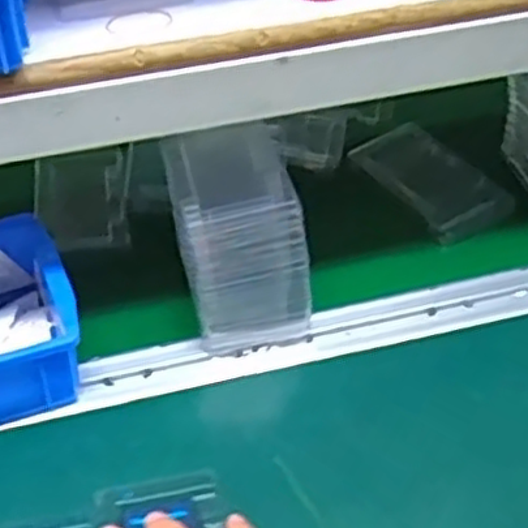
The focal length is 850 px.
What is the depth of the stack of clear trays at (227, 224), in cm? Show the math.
Endpoints: (220, 127), (261, 346)
Real span: about 15.2 cm
Span in the image = sqrt((261 - 220)^2 + (346 - 127)^2) = 223 px
Distance = focal length * real span / span in the image = 850 * 15.2 / 223 = 57.9 cm
